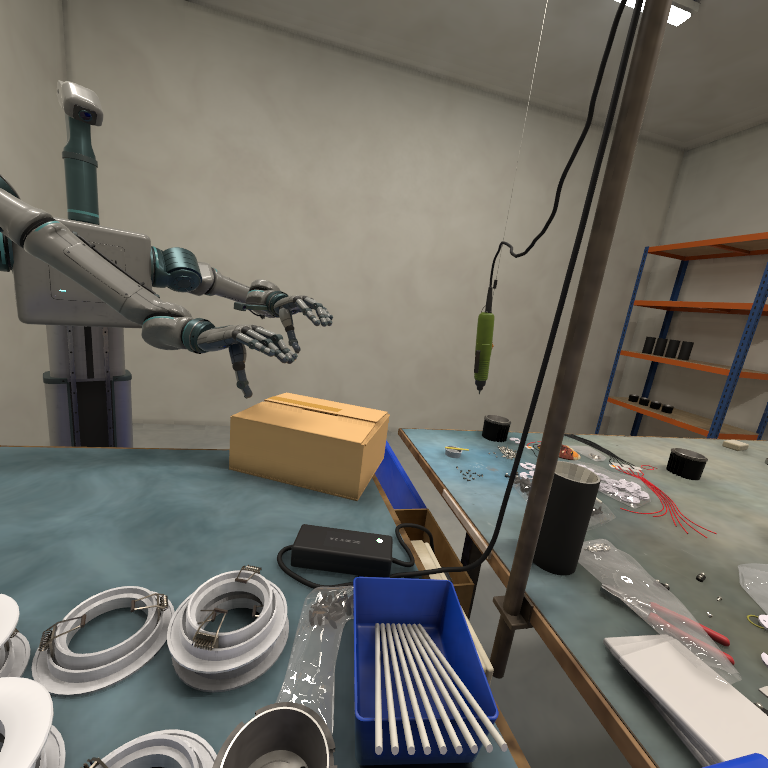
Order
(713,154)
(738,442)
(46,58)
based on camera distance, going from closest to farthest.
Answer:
(738,442) < (46,58) < (713,154)

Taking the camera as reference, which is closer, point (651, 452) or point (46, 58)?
point (651, 452)

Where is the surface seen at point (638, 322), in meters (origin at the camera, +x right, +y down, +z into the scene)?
(2.463, -0.595, 3.441)

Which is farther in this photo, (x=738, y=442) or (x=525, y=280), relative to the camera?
(x=525, y=280)

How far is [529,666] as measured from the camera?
1.162 meters

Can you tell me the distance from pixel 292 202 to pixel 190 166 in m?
0.665

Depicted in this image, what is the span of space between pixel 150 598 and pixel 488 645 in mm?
1249

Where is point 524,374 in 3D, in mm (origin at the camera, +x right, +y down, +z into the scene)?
(1307, -88, 3308)

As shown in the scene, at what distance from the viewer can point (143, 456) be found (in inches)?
26.14

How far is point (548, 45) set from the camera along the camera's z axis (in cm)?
212.4

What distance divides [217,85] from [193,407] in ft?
7.100

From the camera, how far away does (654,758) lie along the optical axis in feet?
0.951

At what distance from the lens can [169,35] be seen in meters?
2.154

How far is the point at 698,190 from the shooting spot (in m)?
2.993

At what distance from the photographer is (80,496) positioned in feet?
1.728

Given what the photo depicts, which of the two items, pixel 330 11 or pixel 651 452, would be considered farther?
pixel 330 11

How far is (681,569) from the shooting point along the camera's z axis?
53.3 centimetres

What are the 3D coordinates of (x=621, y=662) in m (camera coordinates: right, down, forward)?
(0.234, 0.274, 0.349)

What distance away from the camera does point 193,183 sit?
236.3cm

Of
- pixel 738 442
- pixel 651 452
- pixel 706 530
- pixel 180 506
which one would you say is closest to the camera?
pixel 180 506

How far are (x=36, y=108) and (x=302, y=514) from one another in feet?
8.946

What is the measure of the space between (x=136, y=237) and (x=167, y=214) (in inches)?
73.05

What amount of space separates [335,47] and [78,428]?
2762 mm
